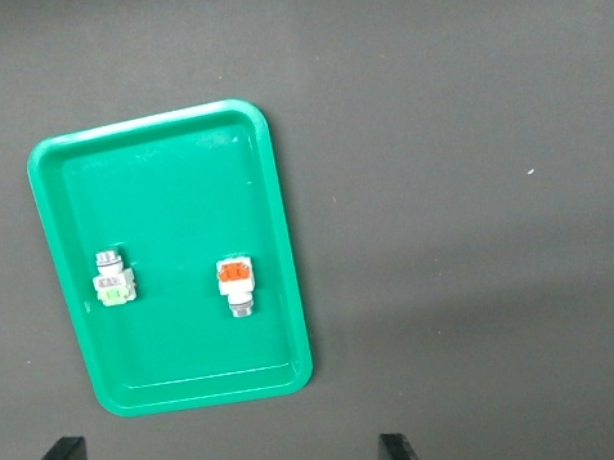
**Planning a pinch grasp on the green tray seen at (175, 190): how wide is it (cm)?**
Approx. 26.0 cm

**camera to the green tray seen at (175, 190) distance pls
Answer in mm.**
Approx. 555 mm

